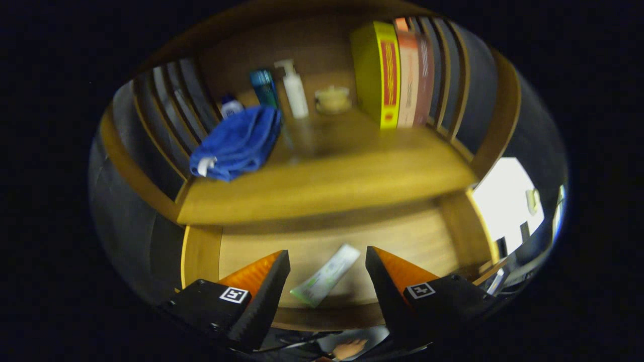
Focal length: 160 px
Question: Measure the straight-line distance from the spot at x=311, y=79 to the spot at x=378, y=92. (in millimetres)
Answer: approximately 203 millimetres

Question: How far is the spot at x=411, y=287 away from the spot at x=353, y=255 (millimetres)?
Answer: approximately 205 millimetres

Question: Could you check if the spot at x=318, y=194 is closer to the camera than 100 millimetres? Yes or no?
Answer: no

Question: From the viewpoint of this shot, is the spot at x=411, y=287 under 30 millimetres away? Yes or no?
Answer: no

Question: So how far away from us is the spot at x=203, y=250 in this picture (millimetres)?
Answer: approximately 243 millimetres

